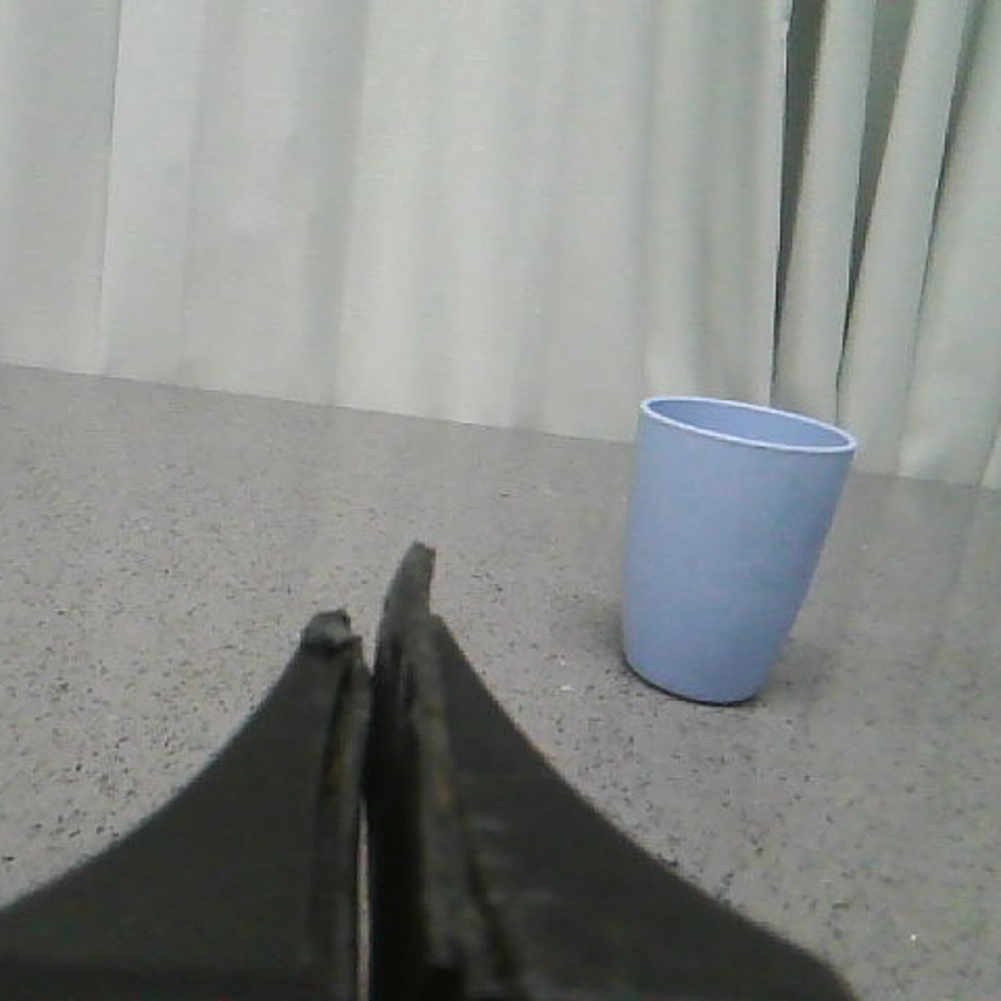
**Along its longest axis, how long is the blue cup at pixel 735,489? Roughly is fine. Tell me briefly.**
A ruler laid along the blue cup at pixel 735,489 would read about 122 mm.

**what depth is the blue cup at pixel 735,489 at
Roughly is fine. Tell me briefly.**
The blue cup at pixel 735,489 is at a depth of 359 mm.

